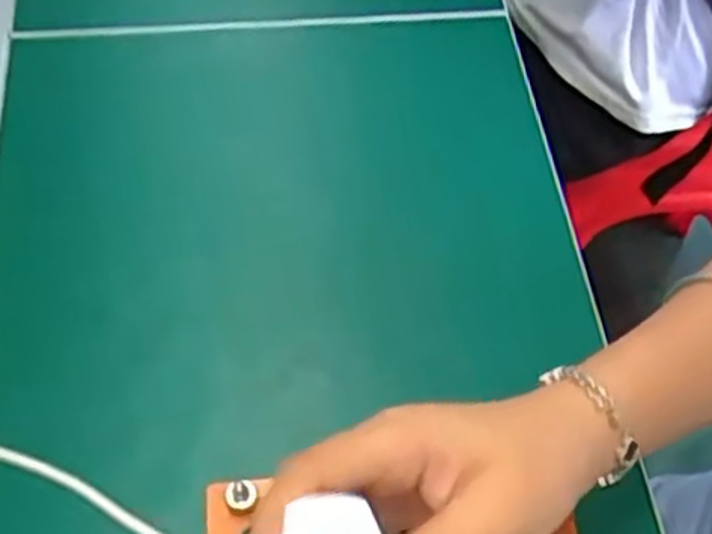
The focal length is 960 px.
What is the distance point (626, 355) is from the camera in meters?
0.347

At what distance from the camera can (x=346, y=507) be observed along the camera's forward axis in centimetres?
26.0

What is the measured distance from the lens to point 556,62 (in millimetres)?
765

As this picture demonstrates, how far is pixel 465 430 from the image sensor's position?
300mm

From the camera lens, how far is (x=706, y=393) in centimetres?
35.9

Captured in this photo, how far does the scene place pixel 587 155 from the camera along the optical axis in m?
0.829

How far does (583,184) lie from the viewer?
880 mm

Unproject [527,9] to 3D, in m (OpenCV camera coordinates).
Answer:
(0.135, -0.201, 0.764)

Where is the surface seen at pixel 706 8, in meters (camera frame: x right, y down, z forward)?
(0.271, -0.199, 0.744)

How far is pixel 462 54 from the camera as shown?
607 mm

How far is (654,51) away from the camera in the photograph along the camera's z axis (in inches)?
29.49

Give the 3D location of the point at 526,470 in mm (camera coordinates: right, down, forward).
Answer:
(55, 65, 302)
